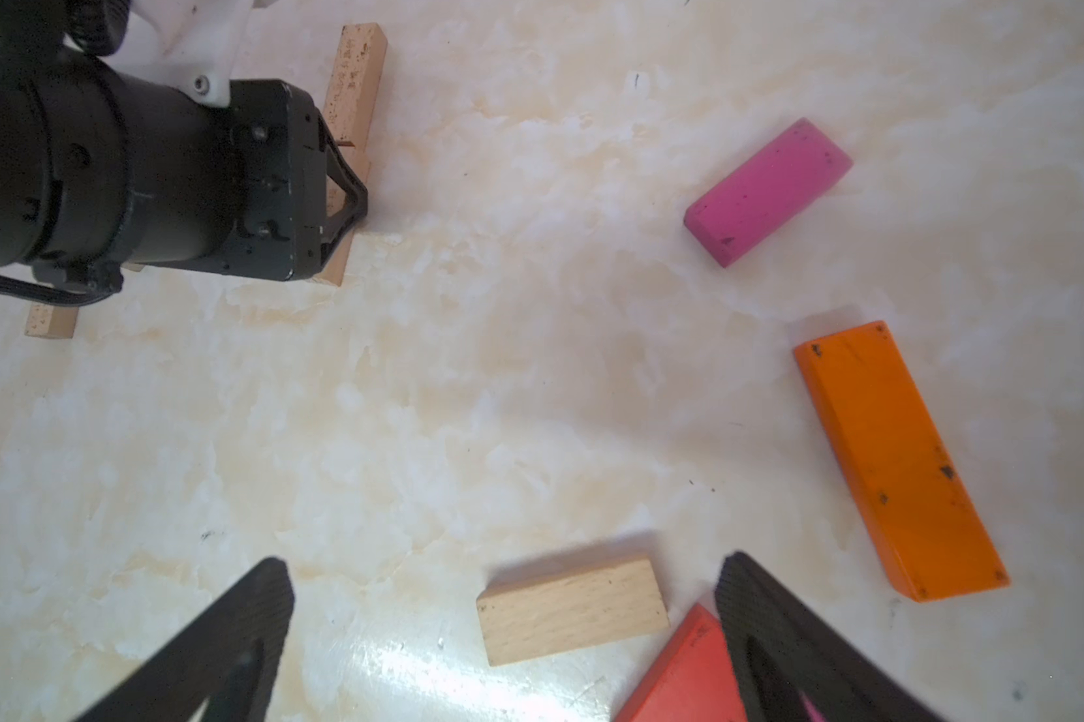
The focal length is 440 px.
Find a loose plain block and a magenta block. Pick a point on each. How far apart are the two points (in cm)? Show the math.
Loose plain block: at (573, 610), depth: about 18.0 cm
Magenta block: at (766, 189), depth: about 18.8 cm
Gap across the image: about 18.4 cm
Depth gap = 18.8 - 18.0 = 0.8 cm
Straight-line distance = sqrt(gap across the image^2 + depth gap^2) = sqrt(18.4^2 + 0.8^2) = 18.4 cm
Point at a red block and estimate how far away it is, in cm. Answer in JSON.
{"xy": [681, 672], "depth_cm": 16.6}
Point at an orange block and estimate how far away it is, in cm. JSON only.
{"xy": [898, 462], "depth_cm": 16.0}
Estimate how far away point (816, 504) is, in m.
0.176
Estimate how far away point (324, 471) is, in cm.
23.6
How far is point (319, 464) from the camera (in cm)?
23.7
